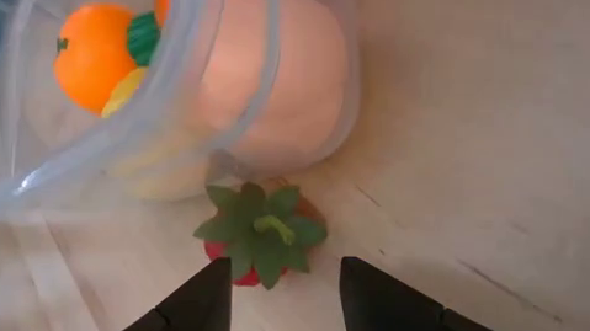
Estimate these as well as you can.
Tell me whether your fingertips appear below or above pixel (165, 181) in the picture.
below
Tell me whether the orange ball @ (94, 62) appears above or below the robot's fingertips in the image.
above
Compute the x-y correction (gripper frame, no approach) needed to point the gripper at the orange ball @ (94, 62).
81 millimetres to the left; 53 millimetres up
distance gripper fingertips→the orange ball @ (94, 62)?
130 millimetres
